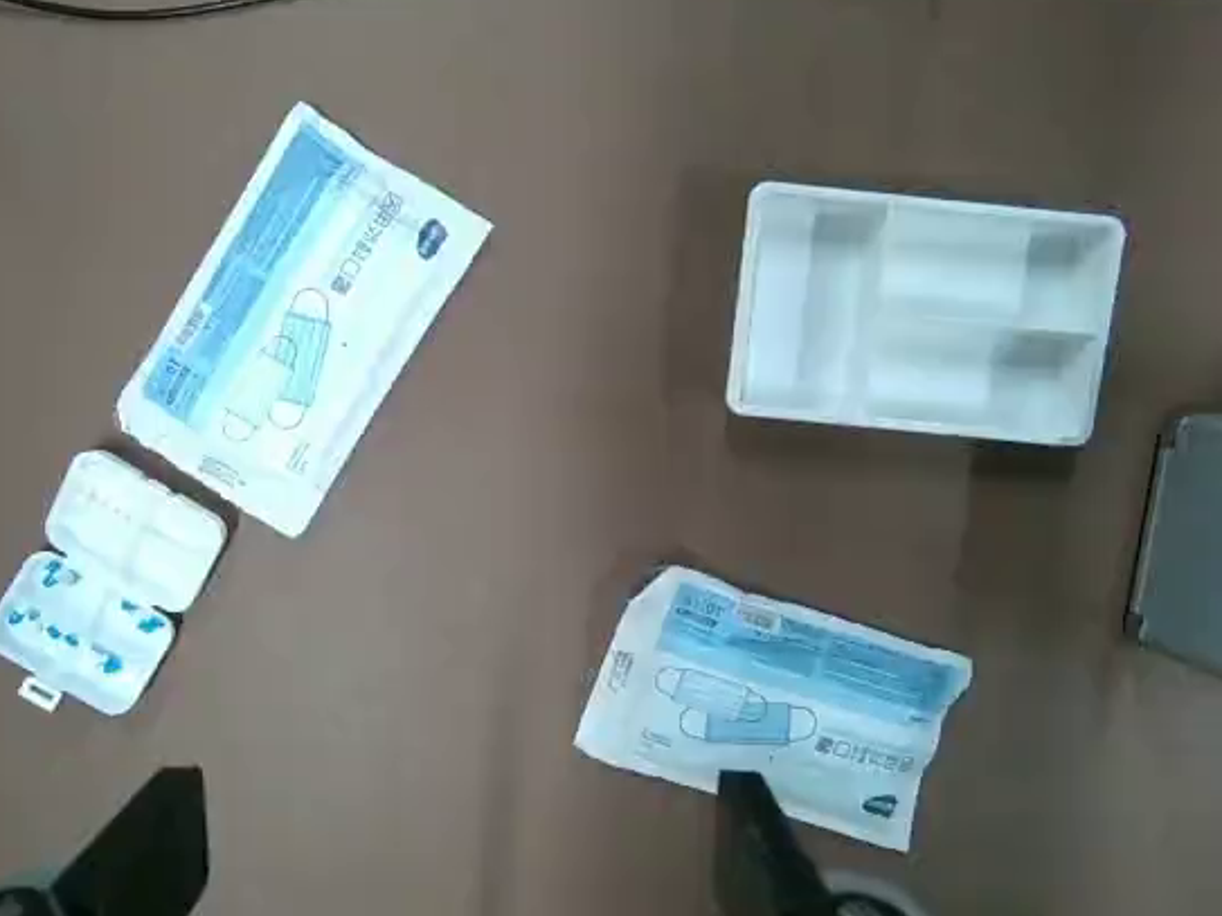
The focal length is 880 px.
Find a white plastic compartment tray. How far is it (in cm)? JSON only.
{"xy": [917, 313], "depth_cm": 57.5}
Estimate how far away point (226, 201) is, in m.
0.569
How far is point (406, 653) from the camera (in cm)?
60.1
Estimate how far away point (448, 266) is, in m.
0.570
